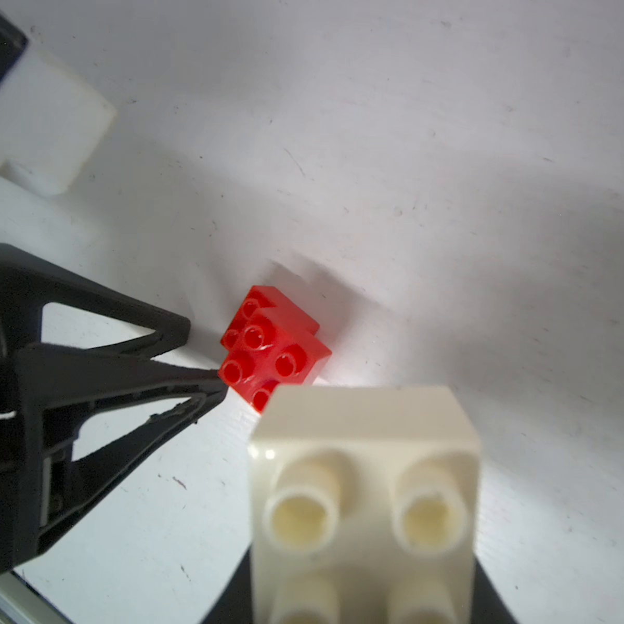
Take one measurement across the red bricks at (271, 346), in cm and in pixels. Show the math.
Real size ≈ 4.4 cm
Opposite edges: (235, 390), (302, 310)
Size in pixels = √((302 - 235)² + (390 - 310)²) = 104 px
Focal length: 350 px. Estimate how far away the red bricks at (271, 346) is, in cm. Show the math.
Depth = focal length × real size / size in pixels = 350 × 4.4 / 104 = 14.8 cm
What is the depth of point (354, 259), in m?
0.162
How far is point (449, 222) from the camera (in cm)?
15.3
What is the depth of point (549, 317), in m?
0.146
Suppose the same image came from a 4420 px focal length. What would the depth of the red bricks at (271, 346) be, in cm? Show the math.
Depth = focal length × real size / size in pixels = 4420 × 4.4 / 104 = 187.0 cm
